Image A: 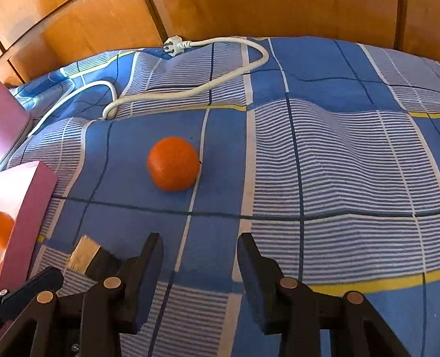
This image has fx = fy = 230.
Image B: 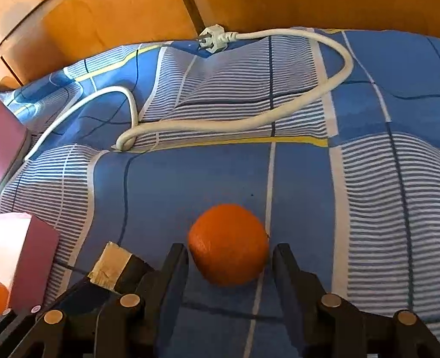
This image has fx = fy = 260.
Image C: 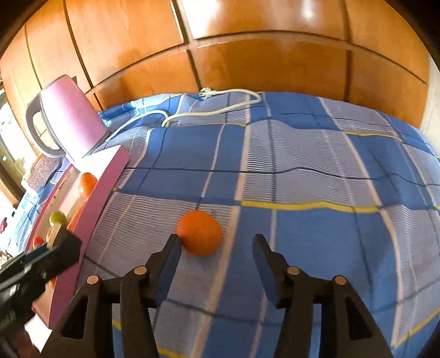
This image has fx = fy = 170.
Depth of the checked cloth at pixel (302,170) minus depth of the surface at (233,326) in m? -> 0.085 m
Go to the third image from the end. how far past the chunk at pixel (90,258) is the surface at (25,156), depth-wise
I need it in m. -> 0.116 m
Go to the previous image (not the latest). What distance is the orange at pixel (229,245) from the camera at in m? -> 0.108 m
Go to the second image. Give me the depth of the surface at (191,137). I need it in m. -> 0.189 m
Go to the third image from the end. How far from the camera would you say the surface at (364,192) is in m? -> 0.140 m
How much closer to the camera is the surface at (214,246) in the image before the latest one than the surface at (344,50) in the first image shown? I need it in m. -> 0.124 m
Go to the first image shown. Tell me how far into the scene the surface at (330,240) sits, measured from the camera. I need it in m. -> 0.128 m
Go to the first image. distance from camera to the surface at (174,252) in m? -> 0.144 m
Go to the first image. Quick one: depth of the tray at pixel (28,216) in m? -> 0.155 m
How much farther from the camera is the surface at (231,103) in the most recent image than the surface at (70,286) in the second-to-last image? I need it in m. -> 0.159 m
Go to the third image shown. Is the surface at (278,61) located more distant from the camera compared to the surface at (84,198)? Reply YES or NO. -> YES
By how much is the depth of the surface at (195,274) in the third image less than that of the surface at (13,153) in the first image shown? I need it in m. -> 0.133 m
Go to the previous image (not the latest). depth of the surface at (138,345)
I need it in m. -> 0.062 m
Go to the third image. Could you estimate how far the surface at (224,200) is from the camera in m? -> 0.178 m
